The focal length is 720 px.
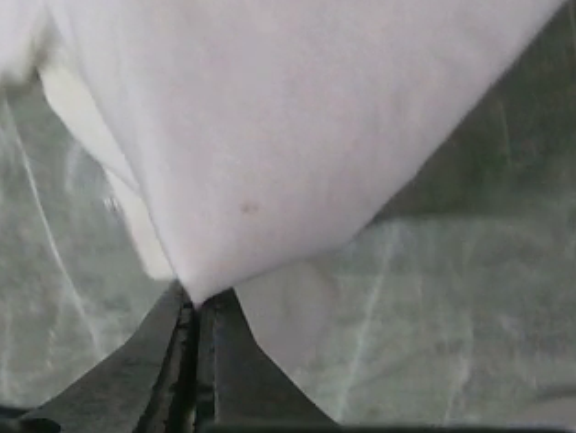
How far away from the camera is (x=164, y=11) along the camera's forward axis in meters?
0.175

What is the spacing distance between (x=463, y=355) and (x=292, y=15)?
0.130m

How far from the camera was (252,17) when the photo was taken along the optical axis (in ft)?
0.575

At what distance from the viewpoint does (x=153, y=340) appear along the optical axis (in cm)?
10.7

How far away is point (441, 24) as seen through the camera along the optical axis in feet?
0.589

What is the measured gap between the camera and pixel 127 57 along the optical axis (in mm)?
175

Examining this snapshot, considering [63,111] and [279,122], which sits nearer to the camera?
[279,122]

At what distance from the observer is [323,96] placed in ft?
0.578

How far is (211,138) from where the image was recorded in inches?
6.71

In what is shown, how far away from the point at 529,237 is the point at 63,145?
169 millimetres

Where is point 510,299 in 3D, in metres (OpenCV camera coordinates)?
(0.070, 0.026, 0.233)

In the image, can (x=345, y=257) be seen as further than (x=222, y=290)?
Yes

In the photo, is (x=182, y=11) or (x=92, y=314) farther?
(x=92, y=314)

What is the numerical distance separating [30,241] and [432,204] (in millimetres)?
164

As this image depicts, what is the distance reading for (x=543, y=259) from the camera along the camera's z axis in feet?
0.739

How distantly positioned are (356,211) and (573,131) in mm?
72

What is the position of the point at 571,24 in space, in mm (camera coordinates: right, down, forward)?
(77, -52, 202)

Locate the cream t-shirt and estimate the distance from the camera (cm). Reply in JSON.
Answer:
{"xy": [360, 13], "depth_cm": 17.7}
